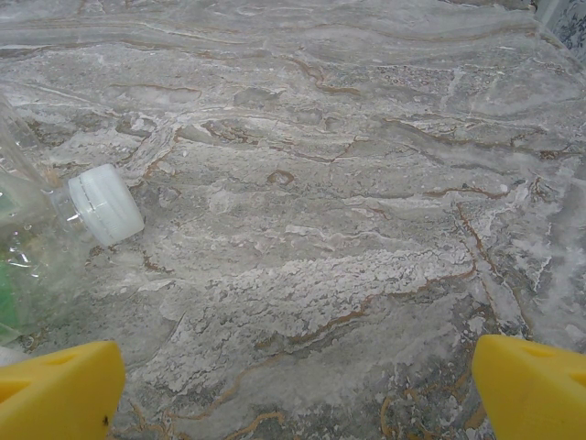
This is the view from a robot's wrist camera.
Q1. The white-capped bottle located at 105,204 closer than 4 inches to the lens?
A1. No

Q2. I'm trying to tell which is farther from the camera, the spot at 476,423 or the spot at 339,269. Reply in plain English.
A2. the spot at 339,269

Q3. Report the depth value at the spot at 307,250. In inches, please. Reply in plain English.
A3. It's 6.8 inches away.

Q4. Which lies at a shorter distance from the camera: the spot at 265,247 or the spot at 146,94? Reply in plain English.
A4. The spot at 265,247 is nearer the lens.

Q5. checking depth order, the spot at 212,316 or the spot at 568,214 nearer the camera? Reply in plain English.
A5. The spot at 212,316 is the nearer one.

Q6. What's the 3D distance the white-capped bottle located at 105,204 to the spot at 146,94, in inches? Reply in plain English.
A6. roughly 5.5 inches

